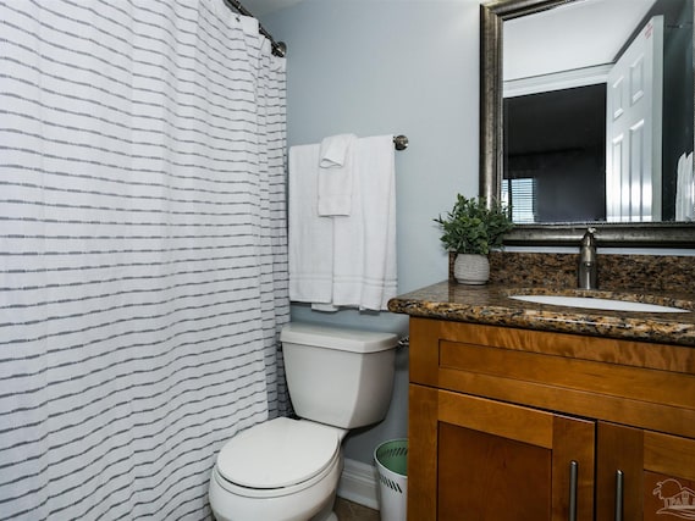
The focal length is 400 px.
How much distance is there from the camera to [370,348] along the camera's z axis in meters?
1.48

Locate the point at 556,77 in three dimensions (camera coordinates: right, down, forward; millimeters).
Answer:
(717, -632, 1403)

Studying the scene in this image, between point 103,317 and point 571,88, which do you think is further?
point 571,88

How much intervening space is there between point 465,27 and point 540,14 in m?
0.25

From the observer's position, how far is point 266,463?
1.24 m

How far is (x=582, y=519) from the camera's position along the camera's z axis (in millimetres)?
868

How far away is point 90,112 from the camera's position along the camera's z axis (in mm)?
1010

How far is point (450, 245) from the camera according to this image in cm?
143

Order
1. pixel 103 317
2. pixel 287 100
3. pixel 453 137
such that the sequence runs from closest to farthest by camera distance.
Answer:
pixel 103 317
pixel 453 137
pixel 287 100

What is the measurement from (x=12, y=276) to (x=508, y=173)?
58.9 inches

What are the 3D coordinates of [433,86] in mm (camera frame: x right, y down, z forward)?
(335, -691, 1589)

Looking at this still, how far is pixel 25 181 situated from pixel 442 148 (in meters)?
1.34

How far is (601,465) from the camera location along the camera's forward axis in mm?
849

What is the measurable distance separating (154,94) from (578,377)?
4.41 ft

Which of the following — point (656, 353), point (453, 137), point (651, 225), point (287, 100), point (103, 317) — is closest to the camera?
point (656, 353)

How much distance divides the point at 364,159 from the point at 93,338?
1.14m

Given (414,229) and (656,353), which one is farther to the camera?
(414,229)

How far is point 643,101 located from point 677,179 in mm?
266

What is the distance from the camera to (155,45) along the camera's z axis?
118 centimetres

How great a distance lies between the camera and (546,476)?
0.90 metres

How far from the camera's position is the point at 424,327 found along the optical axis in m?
1.03

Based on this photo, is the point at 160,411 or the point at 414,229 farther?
the point at 414,229

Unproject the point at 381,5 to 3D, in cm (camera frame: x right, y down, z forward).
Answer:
(14, -107, 167)
